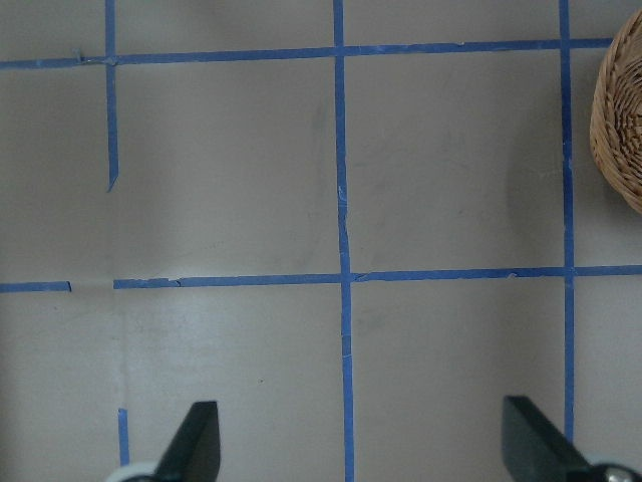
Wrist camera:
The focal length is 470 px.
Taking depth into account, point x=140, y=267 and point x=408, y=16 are 15.2 inches apart.
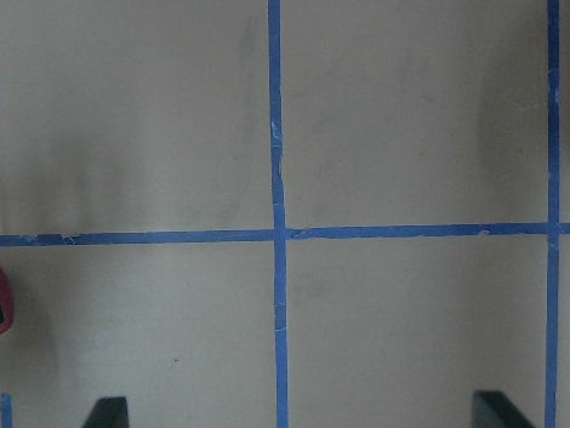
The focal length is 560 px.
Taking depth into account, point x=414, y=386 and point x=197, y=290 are 8.2 inches apart.
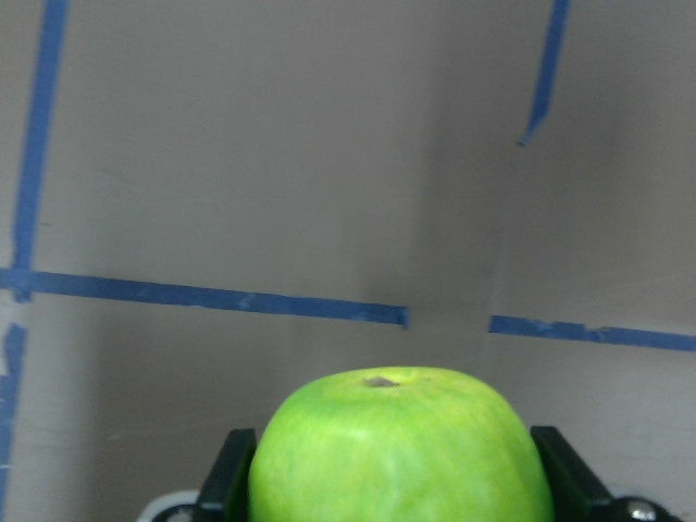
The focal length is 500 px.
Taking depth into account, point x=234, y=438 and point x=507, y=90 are 8.7 inches apart.
